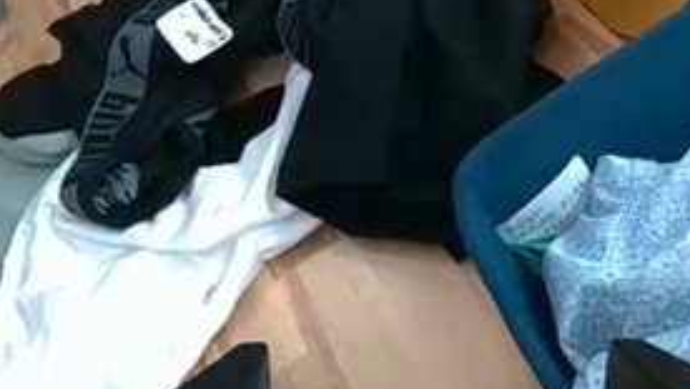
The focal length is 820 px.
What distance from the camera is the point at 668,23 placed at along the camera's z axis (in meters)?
0.298

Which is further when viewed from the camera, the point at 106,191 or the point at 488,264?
the point at 106,191

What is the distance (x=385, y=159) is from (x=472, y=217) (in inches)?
5.60

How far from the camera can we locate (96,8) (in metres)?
0.582

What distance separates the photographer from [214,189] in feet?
1.588

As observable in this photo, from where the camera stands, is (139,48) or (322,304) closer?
(322,304)

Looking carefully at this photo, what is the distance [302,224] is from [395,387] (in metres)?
0.110

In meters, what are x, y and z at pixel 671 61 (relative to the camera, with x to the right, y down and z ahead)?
(0.124, -0.050, 0.307)

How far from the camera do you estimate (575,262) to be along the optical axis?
0.278m

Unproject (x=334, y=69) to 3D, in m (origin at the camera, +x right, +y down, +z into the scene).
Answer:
(-0.005, -0.068, 0.448)

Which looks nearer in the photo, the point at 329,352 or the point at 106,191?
the point at 329,352

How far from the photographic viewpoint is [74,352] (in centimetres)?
44.9

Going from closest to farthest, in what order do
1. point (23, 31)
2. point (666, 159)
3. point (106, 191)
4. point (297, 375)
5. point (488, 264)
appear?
point (488, 264), point (666, 159), point (297, 375), point (106, 191), point (23, 31)

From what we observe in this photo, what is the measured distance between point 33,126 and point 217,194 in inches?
6.46

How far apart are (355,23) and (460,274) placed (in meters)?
0.149

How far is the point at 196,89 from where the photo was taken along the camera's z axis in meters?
0.526

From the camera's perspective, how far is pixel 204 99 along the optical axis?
52.7 centimetres

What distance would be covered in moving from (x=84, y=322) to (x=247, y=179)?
0.123m

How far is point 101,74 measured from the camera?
1.804 ft

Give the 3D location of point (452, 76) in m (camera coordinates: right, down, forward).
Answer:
(0.056, -0.060, 0.421)

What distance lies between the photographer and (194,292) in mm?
459

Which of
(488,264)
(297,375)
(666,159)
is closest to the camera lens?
(488,264)

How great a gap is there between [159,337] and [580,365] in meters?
0.262
